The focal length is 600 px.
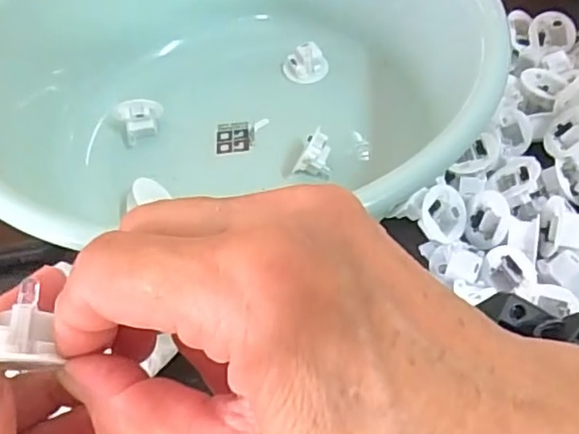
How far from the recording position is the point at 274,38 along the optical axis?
0.441 meters

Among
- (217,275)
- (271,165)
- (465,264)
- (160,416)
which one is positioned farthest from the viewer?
(271,165)

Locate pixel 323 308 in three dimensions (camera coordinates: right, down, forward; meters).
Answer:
(0.007, 0.018, 0.118)

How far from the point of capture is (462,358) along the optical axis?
0.435 feet

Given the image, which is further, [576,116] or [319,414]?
[576,116]

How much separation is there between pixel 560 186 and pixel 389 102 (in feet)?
0.418

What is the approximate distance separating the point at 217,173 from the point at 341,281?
0.281 meters

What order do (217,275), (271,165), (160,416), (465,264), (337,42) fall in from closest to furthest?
(217,275), (160,416), (465,264), (271,165), (337,42)

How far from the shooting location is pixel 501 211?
33.2cm

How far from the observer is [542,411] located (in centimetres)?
13.6

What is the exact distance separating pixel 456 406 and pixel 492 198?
0.231m

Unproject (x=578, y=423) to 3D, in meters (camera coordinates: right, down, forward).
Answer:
(0.066, 0.047, 0.137)

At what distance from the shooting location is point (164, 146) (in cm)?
40.9

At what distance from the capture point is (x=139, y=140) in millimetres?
409

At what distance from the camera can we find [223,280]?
0.383 feet

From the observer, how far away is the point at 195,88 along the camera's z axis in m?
0.437

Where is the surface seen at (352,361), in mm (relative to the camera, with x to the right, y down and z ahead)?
(13, 29, 120)

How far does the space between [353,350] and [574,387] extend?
62 millimetres

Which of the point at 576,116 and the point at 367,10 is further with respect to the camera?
the point at 367,10

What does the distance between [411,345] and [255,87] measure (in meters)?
0.344

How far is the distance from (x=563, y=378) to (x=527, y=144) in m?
0.254

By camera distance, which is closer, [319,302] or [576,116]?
[319,302]

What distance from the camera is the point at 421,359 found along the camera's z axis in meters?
0.127
